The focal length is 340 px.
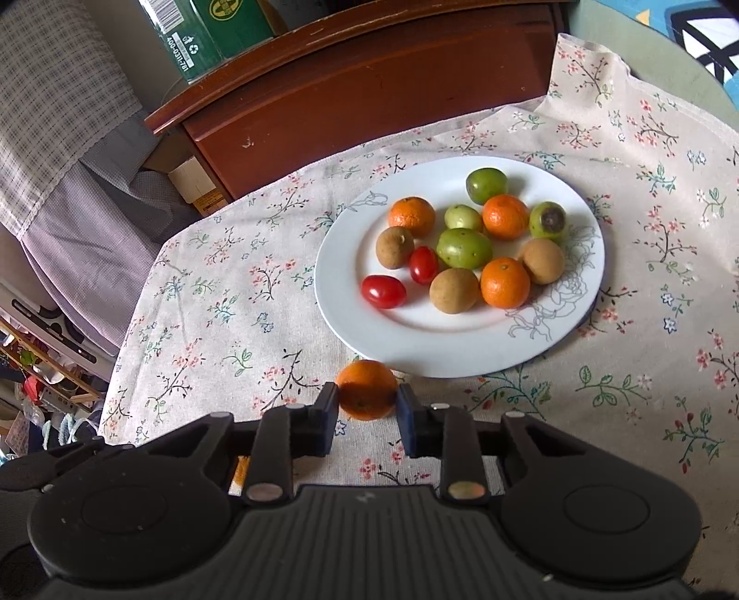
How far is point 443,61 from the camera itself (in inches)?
10.93

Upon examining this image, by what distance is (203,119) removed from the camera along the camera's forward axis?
0.314 m

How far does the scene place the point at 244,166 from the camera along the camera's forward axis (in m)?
0.369

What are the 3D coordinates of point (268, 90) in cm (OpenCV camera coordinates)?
(-10.1, -23.0, 29.6)

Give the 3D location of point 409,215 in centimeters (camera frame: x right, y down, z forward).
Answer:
(3.2, -6.6, 23.3)

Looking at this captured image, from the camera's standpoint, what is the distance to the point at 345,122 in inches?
13.24

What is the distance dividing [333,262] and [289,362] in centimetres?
7.9

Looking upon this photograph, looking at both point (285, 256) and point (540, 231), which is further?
point (285, 256)

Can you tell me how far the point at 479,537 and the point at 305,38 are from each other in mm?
359

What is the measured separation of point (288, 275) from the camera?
285mm

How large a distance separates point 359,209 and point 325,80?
156 millimetres

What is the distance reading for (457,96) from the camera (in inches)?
12.21

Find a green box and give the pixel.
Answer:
(202, 33)

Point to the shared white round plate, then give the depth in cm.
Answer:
(342, 300), 22.5 cm

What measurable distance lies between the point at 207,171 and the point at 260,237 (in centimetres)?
13.8

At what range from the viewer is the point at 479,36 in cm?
25.1

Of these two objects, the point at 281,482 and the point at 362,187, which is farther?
the point at 362,187

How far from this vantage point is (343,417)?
19.1 cm

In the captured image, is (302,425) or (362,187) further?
(362,187)
